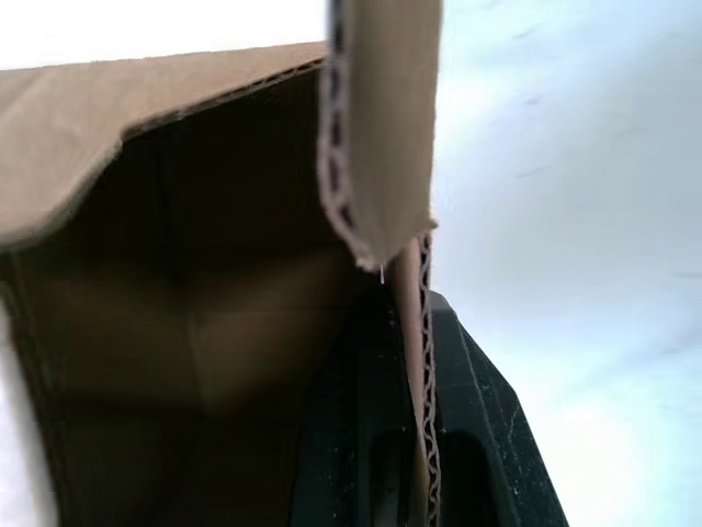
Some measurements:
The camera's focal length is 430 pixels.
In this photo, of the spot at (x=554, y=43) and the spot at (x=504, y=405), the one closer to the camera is the spot at (x=504, y=405).
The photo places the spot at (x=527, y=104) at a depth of 6.5 in.
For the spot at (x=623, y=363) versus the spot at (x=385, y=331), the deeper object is the spot at (x=623, y=363).
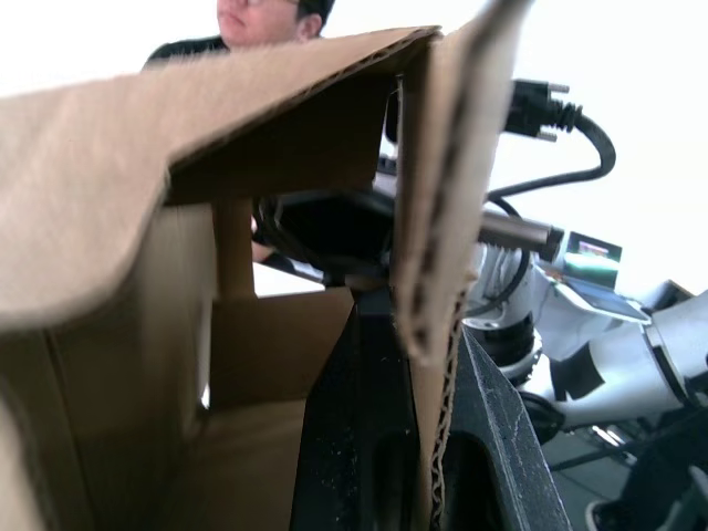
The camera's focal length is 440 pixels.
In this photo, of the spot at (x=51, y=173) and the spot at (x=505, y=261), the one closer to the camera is the spot at (x=51, y=173).
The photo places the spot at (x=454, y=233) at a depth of 2.4 in.
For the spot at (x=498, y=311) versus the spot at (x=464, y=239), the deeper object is the spot at (x=498, y=311).
